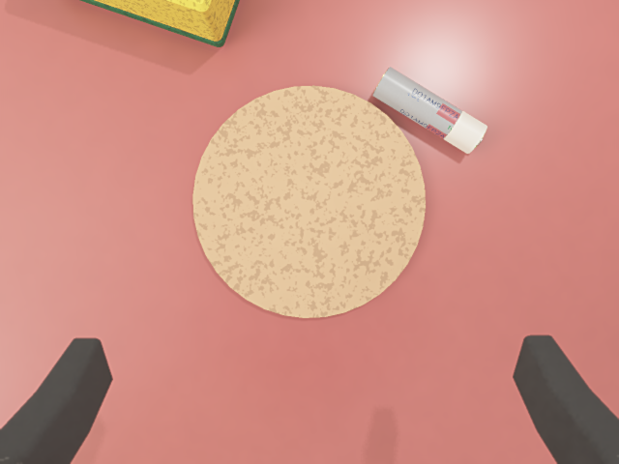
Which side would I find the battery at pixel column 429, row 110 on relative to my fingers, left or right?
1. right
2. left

1. right

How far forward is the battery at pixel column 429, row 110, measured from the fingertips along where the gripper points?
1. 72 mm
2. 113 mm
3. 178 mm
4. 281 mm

2. 113 mm

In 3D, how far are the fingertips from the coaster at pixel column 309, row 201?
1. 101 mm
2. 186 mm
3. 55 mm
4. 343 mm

1. 101 mm

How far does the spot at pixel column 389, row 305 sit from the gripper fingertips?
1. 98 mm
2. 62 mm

1. 98 mm

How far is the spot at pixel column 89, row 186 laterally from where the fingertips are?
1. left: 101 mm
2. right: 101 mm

1. left: 101 mm

